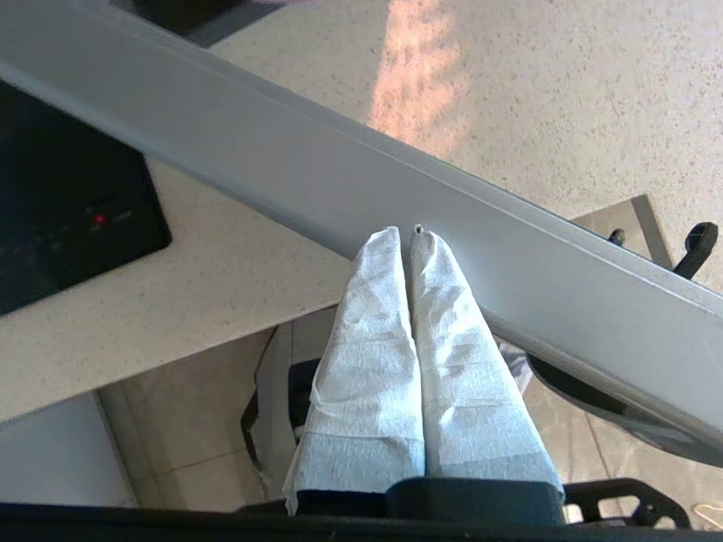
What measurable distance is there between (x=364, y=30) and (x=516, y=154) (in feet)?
0.533

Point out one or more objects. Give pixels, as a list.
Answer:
- door (548, 285)

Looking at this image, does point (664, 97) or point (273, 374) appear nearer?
point (664, 97)

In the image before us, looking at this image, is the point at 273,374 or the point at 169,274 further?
the point at 273,374

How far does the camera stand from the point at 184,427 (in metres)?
1.328

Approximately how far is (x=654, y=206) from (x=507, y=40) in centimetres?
17.3

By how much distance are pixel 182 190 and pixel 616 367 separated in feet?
1.304

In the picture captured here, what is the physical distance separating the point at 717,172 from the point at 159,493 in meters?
1.484

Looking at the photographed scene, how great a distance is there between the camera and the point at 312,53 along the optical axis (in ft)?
1.349

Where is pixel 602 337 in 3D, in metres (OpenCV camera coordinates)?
(0.066, 0.018, 0.134)

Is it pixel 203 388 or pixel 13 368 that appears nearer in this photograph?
pixel 13 368

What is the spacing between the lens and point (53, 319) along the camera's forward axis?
475 millimetres

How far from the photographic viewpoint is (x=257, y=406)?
1078mm

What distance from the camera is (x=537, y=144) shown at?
38.8 centimetres

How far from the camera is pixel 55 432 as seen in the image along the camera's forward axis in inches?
44.69

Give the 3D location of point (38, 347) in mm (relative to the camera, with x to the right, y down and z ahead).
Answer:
(-325, 77, 480)

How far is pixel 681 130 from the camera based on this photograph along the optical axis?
0.370 metres

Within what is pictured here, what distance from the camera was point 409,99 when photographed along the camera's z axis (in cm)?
40.2
